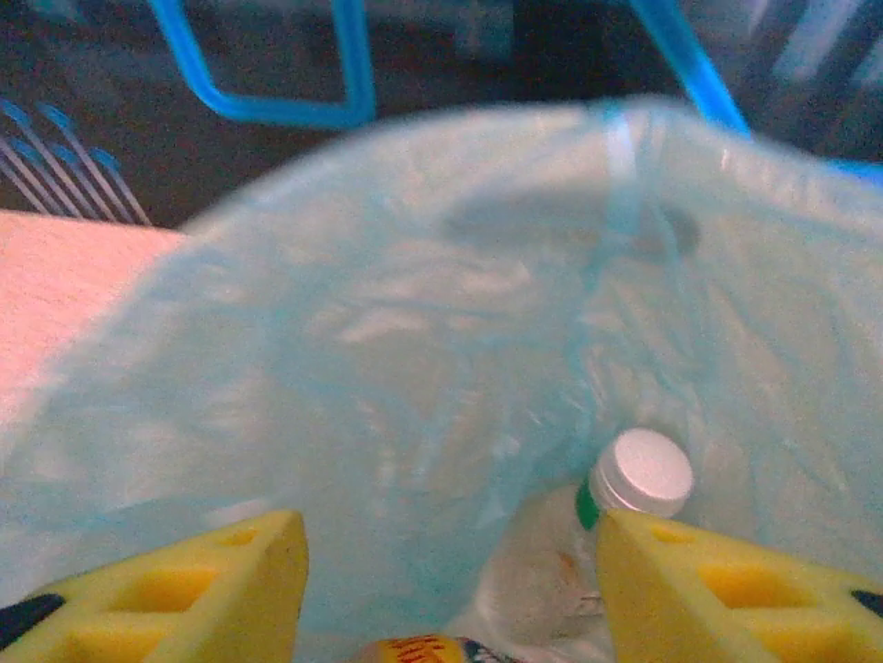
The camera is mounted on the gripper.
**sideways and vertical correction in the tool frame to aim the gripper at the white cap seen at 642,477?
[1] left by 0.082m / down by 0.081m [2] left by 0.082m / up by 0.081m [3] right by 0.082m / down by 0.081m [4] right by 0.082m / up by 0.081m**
3

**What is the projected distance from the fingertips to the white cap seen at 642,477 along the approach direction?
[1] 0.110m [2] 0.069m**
1

